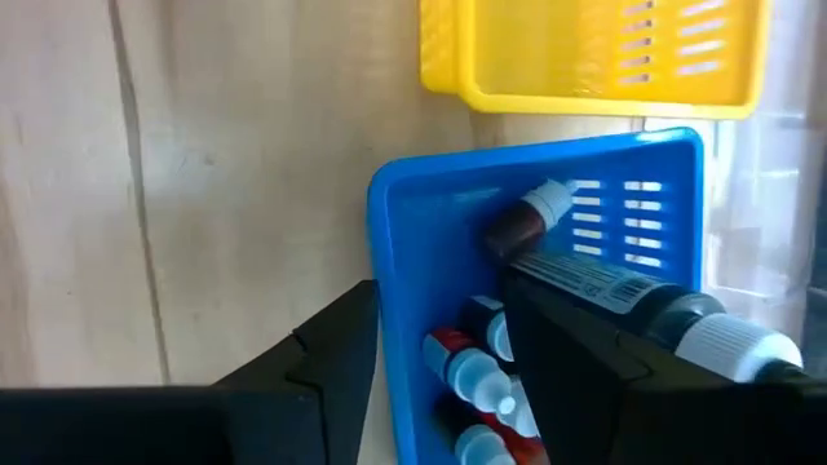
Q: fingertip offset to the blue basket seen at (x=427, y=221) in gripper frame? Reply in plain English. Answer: Using the gripper's own axes, the move from the fingertips to the blue basket seen at (x=427, y=221) is 0.4 cm to the left, 0.1 cm up and 6.1 cm forward.
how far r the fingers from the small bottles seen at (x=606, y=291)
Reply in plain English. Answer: The separation between the fingertips and the small bottles seen at (x=606, y=291) measures 5.4 cm.
